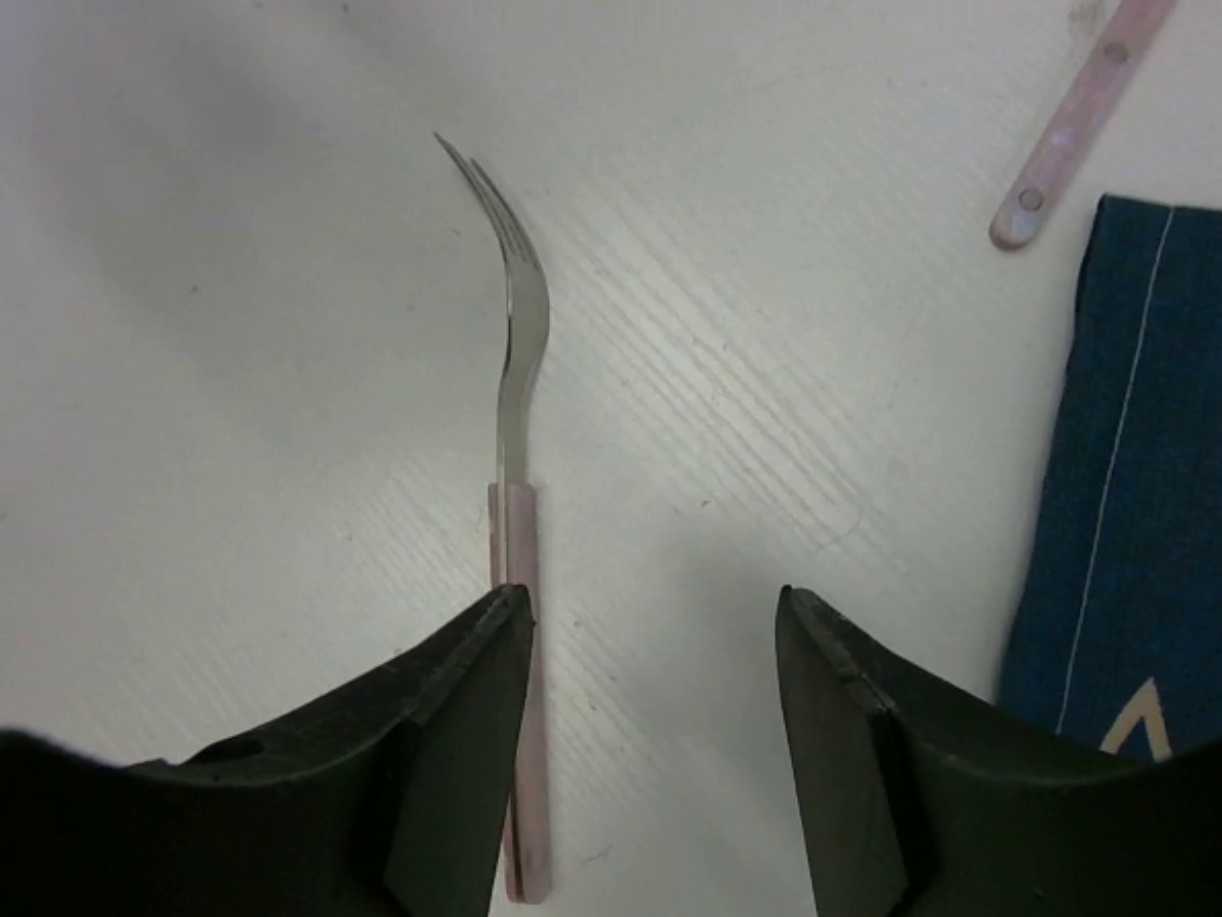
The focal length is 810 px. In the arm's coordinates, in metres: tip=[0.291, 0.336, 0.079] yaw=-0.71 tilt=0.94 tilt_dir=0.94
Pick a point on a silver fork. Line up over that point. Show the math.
Silver fork: at (513, 501)
Spot straight below the gripper: (682, 587)
Offset right in the picture ≈ -0.048 m
Offset up in the picture ≈ 0.025 m
Picture right, in the arm's axes = (cos(yaw), sin(yaw)) = (cos(-0.71), sin(-0.71)) = (0.758, -0.652)
Picture up, in the arm's axes = (-sin(yaw), cos(yaw)) = (0.652, 0.758)
Move = offset right × picture right + offset up × picture up = -0.048 × (0.758, -0.652) + 0.025 × (0.652, 0.758) = (-0.020, 0.050) m
Target = tip + move = (0.291, 0.336) + (-0.020, 0.050) = (0.271, 0.386) m
Length of the move = √((-0.020)² + 0.050²) = 0.054 m
Lined up already (within 0.02 m)? 0.054 ≥ 0.02, so no
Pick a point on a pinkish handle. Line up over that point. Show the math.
Pinkish handle: at (1128, 35)
Spot straight below the gripper: (682, 587)
Offset right in the picture ≈ 0.122 m
Offset up in the picture ≈ 0.147 m
Picture right, in the arm's axes = (cos(yaw), sin(yaw)) = (cos(-0.71), sin(-0.71)) = (0.758, -0.652)
Picture up, in the arm's axes = (-sin(yaw), cos(yaw)) = (0.652, 0.758)
Move = offset right × picture right + offset up × picture up = 0.122 × (0.758, -0.652) + 0.147 × (0.652, 0.758) = (0.188, 0.032) m
Target = tip + move = (0.291, 0.336) + (0.188, 0.032) = (0.479, 0.368) m
Length of the move = √(0.188² + 0.032²) = 0.191 m
Lined up already (within 0.02 m)? 0.191 ≥ 0.02, so no
